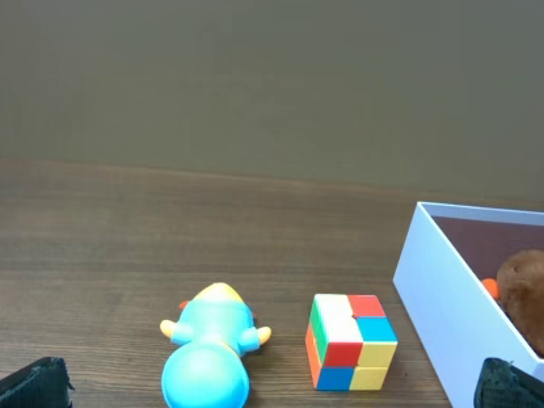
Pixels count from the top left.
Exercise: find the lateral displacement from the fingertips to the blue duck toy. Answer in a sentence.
The arm's lateral step to align the jaws with the blue duck toy is 4.0 cm left.
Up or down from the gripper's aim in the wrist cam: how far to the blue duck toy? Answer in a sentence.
In the gripper frame, the vertical correction needed to align with the blue duck toy is 11.8 cm down.
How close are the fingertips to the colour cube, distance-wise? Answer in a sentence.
The distance separating the colour cube from the fingertips is 19.7 cm.
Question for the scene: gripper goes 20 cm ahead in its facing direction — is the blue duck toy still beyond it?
no
